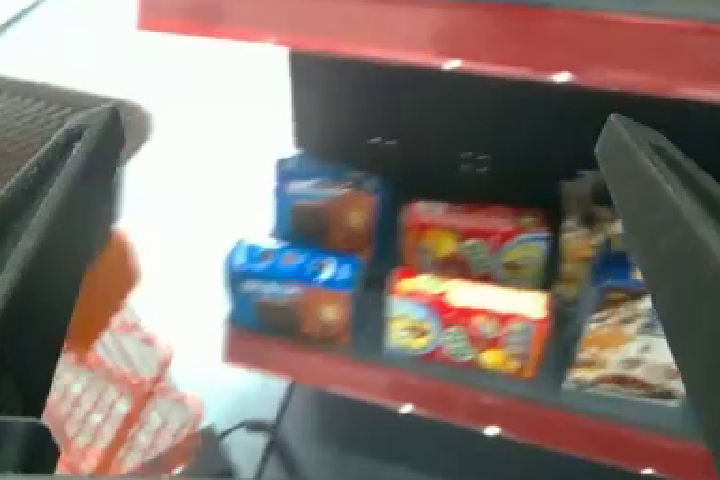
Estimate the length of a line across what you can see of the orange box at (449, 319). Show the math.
Actual size: about 15.2 cm
Edge pixels: (386, 309), (549, 337)
Size in the image = sqrt((549 - 386)^2 + (337 - 309)^2) = 165 px
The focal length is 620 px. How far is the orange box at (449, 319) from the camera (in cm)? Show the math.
Distance = focal length * actual size / size in the image = 620 * 15.2 / 165 = 57.1 cm
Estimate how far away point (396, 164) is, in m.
0.742
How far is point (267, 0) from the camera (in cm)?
38.8
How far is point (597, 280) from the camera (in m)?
0.532
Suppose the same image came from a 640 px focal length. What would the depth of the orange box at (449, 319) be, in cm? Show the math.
Distance = focal length * actual size / size in the image = 640 * 15.2 / 165 = 59.0 cm
